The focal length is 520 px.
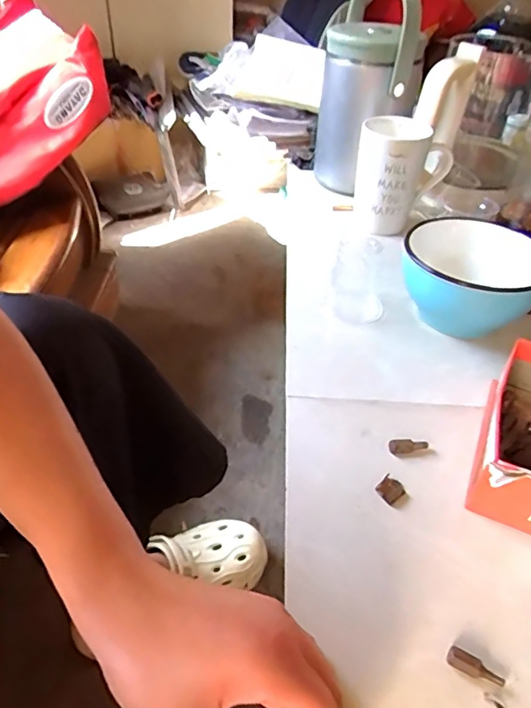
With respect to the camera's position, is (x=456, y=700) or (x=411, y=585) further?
(x=411, y=585)

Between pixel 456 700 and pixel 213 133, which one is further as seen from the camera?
pixel 213 133

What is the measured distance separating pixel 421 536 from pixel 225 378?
768mm

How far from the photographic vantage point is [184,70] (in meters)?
1.644

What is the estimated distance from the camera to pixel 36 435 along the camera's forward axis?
0.290 meters

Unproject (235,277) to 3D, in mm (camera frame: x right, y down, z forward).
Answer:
(-80, -203, 1386)

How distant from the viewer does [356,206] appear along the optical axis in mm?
709

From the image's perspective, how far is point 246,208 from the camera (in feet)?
5.911

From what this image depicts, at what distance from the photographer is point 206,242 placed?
4.853 feet

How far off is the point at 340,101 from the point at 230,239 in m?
0.827

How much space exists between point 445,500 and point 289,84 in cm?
76.6

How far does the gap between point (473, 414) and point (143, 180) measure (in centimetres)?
140.5

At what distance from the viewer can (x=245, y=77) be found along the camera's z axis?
95.5 centimetres

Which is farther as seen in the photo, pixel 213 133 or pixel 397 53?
pixel 213 133

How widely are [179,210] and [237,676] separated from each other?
61.06 inches

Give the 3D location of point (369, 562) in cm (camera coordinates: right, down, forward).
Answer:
(6.6, 13.3, 33.3)

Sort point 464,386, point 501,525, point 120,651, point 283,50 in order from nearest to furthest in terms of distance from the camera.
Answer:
point 120,651 < point 501,525 < point 464,386 < point 283,50

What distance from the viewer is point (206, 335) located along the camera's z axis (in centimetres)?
116.3

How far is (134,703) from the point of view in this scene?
0.757ft

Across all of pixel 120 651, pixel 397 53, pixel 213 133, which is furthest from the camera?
pixel 213 133

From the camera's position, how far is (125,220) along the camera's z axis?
5.155 feet

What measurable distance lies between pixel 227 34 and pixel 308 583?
1.882 m

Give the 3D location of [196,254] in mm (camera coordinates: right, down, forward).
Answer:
(-189, -273, 1439)
